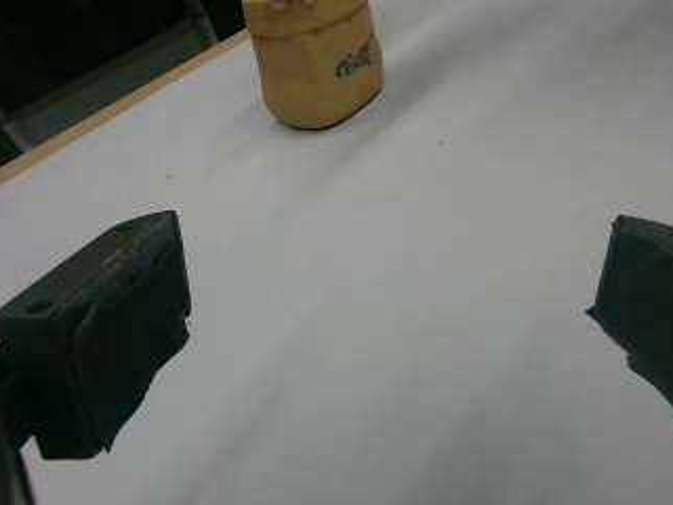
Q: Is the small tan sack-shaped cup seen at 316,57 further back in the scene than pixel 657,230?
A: Yes.
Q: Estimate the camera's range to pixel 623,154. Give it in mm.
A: Around 210 millimeters.
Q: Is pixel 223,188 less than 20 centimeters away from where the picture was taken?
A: No.
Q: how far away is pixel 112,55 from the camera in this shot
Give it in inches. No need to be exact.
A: Around 63 inches.
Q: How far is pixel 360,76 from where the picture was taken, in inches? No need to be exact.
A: Around 11 inches.
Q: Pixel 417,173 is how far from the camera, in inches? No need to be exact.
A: Around 9 inches.
